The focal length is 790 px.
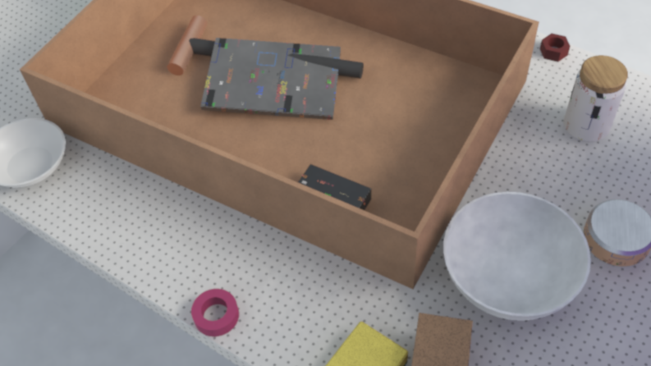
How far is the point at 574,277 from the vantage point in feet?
3.103

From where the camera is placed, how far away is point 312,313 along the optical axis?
38.41 inches

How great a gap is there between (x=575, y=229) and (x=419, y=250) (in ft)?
0.645

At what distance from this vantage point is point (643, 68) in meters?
2.028

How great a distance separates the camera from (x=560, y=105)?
1156 mm

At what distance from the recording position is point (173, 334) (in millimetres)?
1650

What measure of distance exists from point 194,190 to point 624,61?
4.567 feet

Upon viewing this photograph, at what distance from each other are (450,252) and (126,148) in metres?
0.472

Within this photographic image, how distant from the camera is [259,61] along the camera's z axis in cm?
119.9

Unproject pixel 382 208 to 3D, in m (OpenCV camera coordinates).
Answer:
(0.076, 0.034, 1.060)

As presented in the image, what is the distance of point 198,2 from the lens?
1325 millimetres

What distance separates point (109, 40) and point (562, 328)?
2.580 ft

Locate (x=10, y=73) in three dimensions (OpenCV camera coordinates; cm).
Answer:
(-49.9, -17.3, 125.2)

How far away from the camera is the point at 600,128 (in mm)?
1084

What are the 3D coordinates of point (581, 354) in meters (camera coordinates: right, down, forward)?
(0.302, 0.203, 0.926)

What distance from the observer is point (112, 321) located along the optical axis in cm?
167.6

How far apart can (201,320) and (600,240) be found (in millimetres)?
502
